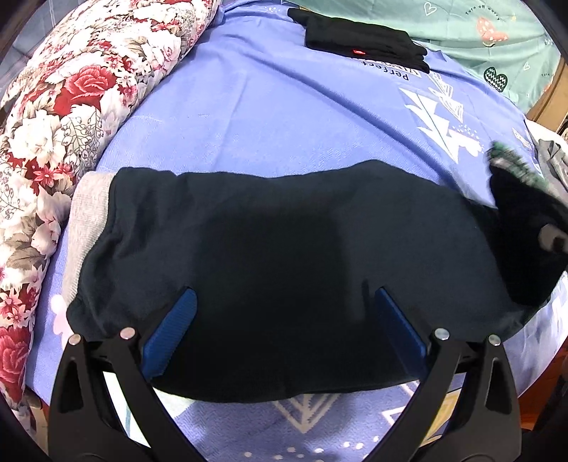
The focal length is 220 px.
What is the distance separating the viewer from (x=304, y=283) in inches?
4.75

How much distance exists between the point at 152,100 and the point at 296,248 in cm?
27.5

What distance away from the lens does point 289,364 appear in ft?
0.318

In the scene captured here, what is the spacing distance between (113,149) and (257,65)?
0.231m

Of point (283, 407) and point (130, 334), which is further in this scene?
point (283, 407)

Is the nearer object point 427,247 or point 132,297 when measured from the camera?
point 132,297

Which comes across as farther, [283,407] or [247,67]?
[247,67]

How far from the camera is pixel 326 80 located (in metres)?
0.250

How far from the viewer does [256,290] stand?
116mm

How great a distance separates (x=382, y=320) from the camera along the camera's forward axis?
0.095 metres

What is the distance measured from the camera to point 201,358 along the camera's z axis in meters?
0.094

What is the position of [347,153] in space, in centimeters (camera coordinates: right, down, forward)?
(6.5, -7.3, 20.4)

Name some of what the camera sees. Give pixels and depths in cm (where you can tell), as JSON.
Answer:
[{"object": "cotton-like sheet", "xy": [266, 117], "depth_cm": 21.7}, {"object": "dark navy fabric pants", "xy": [525, 227]}, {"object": "grey folded cloth", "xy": [556, 162]}]

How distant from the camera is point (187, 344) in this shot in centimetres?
9.6

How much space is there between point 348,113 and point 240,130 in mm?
131

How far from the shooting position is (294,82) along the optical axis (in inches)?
9.77

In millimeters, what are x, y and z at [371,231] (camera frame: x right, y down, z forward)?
(60, 3, 142)

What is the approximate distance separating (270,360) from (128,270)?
0.318 ft
